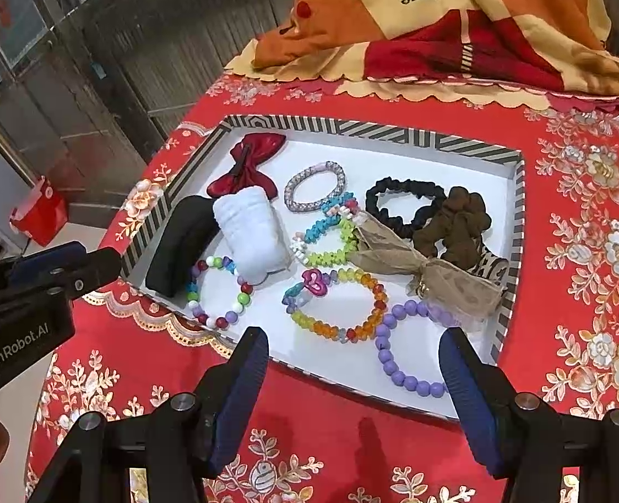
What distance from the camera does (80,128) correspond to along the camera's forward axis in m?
1.174

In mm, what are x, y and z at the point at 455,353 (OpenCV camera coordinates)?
(43, 31, 92)

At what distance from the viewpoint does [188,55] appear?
2.665 ft

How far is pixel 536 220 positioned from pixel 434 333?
14.3 cm

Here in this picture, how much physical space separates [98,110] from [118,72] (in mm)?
162

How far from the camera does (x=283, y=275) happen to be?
283mm

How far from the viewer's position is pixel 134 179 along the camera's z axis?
140.7cm

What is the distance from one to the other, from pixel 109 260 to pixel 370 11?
18.97 inches

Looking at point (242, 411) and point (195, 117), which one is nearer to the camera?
point (242, 411)

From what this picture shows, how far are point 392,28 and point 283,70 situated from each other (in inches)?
7.01

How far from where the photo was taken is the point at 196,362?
26.4cm

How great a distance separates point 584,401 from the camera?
0.537 feet

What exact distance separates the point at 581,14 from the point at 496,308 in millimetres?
475

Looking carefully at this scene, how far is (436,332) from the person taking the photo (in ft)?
0.732

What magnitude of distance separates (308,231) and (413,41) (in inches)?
12.83

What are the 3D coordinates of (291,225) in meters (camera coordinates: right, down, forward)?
(-0.017, -0.024, 0.309)

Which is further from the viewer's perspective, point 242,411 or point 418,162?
point 418,162

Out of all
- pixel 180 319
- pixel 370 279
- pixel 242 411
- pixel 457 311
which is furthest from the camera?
pixel 180 319

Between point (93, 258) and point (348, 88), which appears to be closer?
point (93, 258)

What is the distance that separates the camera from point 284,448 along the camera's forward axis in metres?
0.211

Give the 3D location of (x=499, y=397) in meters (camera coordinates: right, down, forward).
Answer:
(0.045, 0.036, 0.067)

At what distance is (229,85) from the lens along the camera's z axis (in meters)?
0.502

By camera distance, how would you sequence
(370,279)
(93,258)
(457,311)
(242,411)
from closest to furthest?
(242,411)
(93,258)
(457,311)
(370,279)
